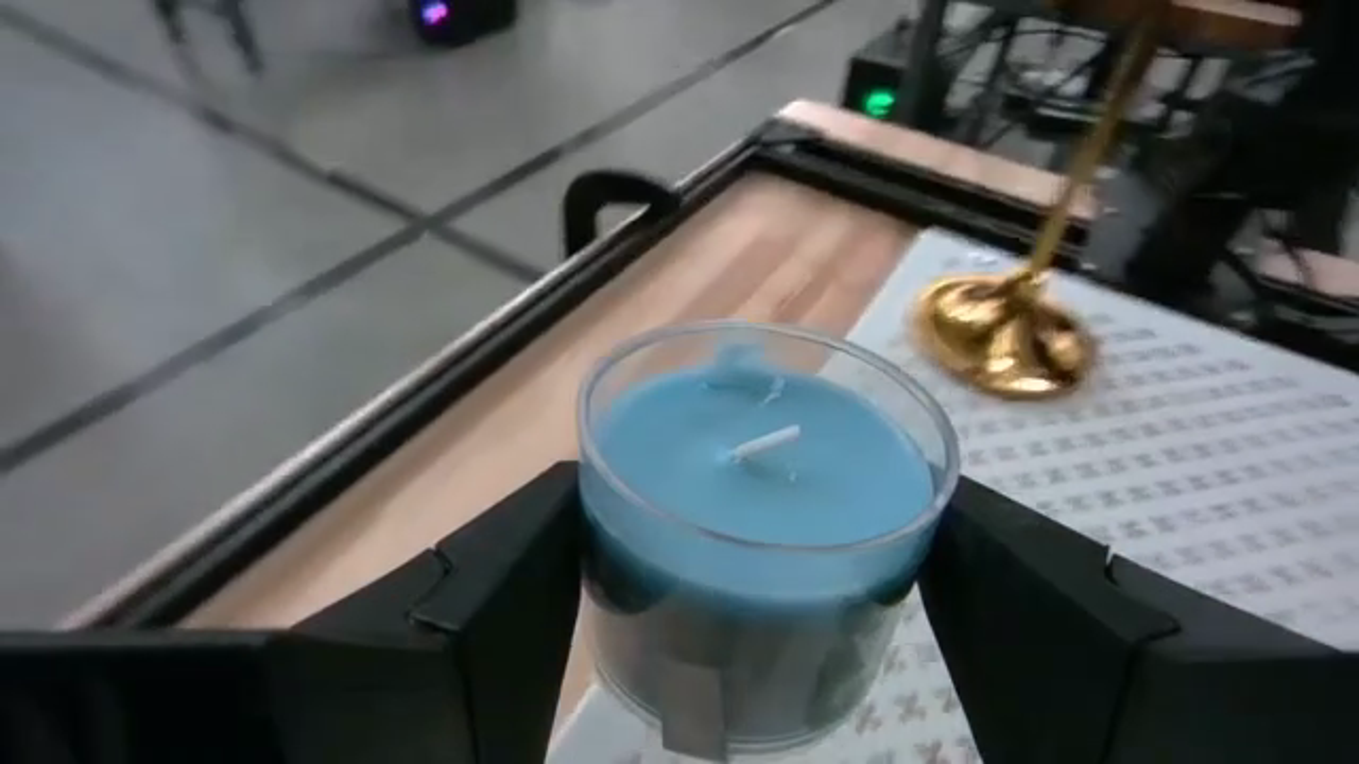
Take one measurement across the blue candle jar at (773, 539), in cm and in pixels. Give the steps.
Physical span ≈ 4.3 cm
Opposite edges: (591, 545), (930, 534)
Span in pixels = √((930 − 591)² + (545 − 534)²) = 339 px
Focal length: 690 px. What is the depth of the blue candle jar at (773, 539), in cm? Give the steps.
Depth = focal length × physical span / span in pixels = 690 × 4.3 / 339 = 8.8 cm
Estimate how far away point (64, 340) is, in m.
1.67
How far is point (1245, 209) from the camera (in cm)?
48.4
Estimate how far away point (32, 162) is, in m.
2.25
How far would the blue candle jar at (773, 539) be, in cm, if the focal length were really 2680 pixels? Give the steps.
Depth = focal length × physical span / span in pixels = 2680 × 4.3 / 339 = 34.0 cm
